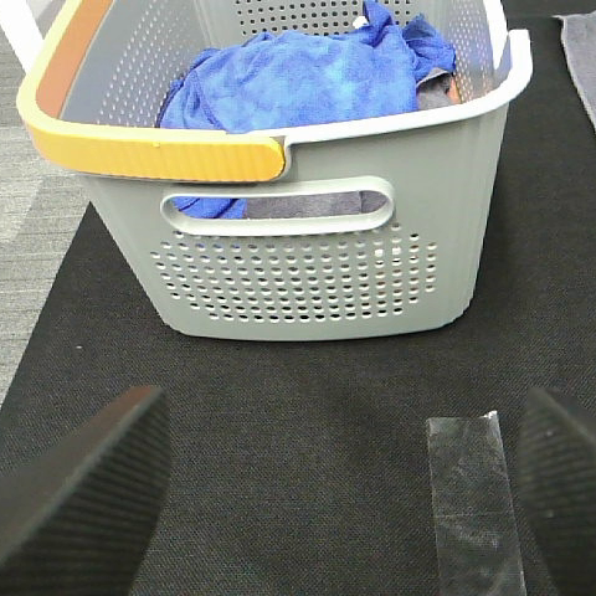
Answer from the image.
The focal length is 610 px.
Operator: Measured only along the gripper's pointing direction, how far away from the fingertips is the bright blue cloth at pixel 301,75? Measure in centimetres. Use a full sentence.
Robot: Along where the gripper points, the separation between its tips and the bright blue cloth at pixel 301,75 is 40.9 centimetres.
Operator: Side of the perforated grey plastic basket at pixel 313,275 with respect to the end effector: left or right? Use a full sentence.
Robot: Aligning the TCP with the perforated grey plastic basket at pixel 313,275 requires a shift to the left.
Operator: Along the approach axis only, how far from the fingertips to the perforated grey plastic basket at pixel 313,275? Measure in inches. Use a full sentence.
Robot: Depth-wise, along the approach, the perforated grey plastic basket at pixel 313,275 lies in front of the fingers by 9.4 inches.
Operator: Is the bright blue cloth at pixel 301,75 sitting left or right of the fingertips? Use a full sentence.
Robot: The side of the gripper that the bright blue cloth at pixel 301,75 is on is the left.
